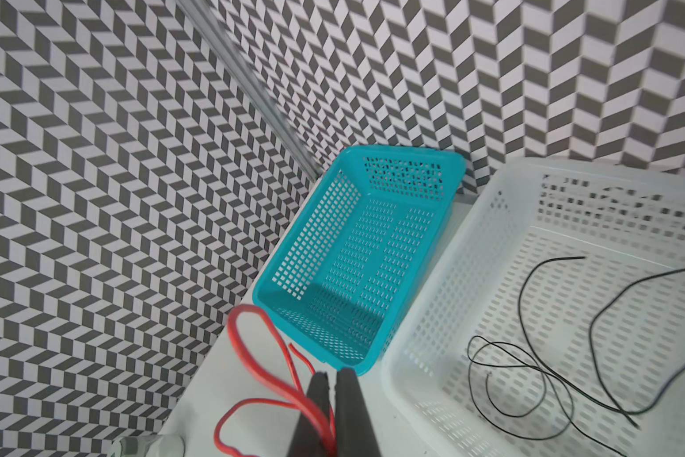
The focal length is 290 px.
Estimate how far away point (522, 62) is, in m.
0.32
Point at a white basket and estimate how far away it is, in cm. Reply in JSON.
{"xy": [637, 220], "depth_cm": 34.9}
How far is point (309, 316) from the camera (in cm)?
54.2
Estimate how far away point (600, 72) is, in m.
0.28
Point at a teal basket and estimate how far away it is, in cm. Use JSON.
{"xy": [336, 286], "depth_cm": 57.6}
